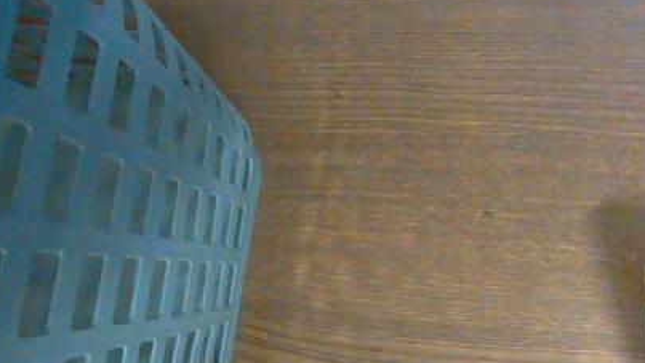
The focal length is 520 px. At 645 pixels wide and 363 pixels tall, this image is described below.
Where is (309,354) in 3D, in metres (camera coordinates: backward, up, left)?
(-0.354, -0.120, 0.008)

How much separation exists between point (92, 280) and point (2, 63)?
82mm

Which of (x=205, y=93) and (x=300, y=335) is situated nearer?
(x=205, y=93)

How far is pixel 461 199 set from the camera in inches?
13.64

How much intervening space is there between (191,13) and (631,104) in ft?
1.109

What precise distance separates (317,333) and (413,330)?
0.219ft

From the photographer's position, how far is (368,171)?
369 millimetres

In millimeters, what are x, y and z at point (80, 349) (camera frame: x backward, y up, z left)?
(-189, -60, 86)

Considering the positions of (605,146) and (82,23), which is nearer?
(82,23)

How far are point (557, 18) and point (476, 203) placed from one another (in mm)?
142

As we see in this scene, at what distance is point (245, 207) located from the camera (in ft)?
1.193

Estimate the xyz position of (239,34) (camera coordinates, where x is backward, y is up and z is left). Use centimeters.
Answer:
(-42.3, 11.4, 6.4)

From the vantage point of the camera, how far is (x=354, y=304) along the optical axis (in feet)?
1.157

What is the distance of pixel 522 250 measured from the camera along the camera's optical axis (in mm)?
328

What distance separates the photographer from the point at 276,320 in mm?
366

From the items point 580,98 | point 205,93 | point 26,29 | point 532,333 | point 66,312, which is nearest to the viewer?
point 26,29

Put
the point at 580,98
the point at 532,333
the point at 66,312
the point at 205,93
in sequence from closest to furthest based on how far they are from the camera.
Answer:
the point at 66,312 < the point at 205,93 < the point at 532,333 < the point at 580,98

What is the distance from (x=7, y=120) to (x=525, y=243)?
0.943 ft

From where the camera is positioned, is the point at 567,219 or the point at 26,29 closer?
the point at 26,29

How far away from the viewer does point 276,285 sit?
371 millimetres

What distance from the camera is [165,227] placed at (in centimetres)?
24.6

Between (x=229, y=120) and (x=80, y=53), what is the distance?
5.57 inches

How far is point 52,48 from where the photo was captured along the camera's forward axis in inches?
6.62
